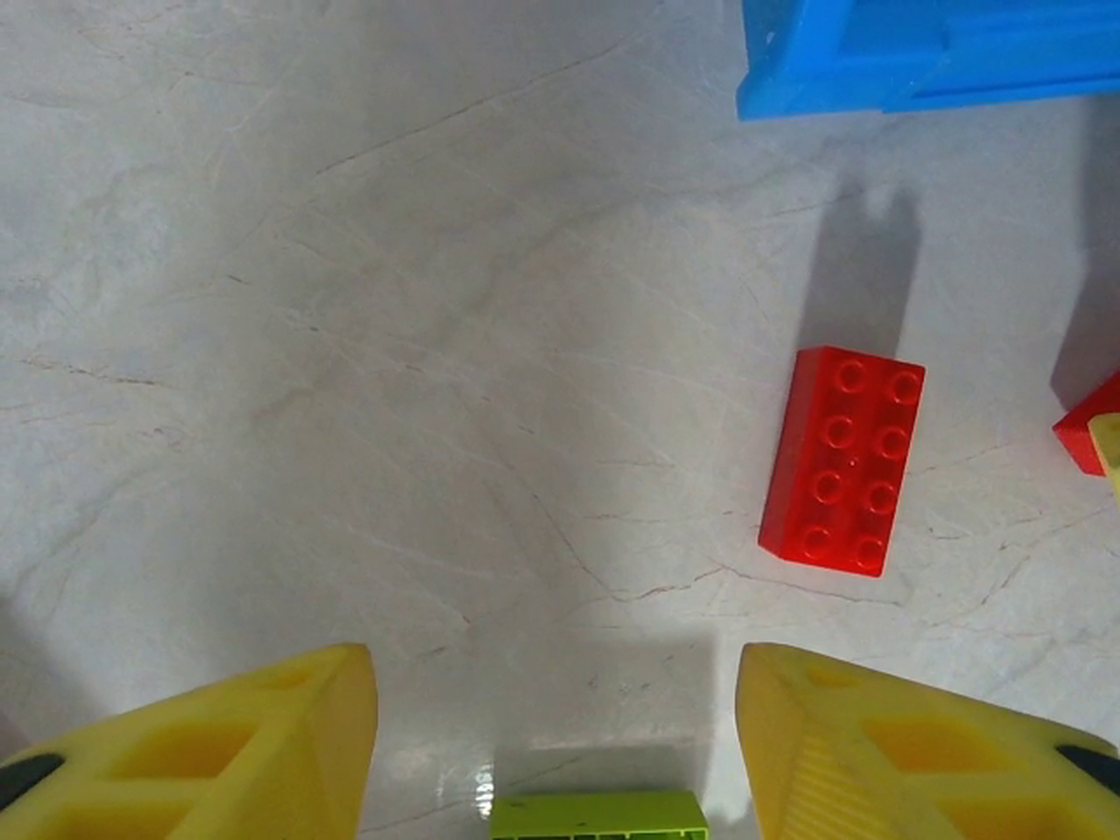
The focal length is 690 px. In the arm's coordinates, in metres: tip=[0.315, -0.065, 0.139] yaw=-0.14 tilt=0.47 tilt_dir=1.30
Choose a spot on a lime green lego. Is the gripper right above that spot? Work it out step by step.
Lime green lego: pixel (597, 814)
Going straight down, the gripper lands at: (528, 539)
Gap right in the picture ≈ 0.018 m
Gap up in the picture ≈ -0.080 m
Picture right, in the arm's axes = (cos(yaw), sin(yaw)) = (cos(-0.14), sin(-0.14)) = (0.990, -0.140)
Picture up, in the arm's axes = (-sin(yaw), cos(yaw)) = (0.140, 0.990)
Move = gap right · picture right + gap up · picture up = 0.018 · (0.990, -0.140) + (-0.080) · (0.140, 0.990) = (0.007, -0.082) m
Goal = tip + move = (0.315, -0.065) + (0.007, -0.082) = (0.322, -0.147) m
Distance to move = √(0.007² + (-0.082)²) = 0.082 m
Lined up (within 0.02 m)? 0.082 ≥ 0.02, so no
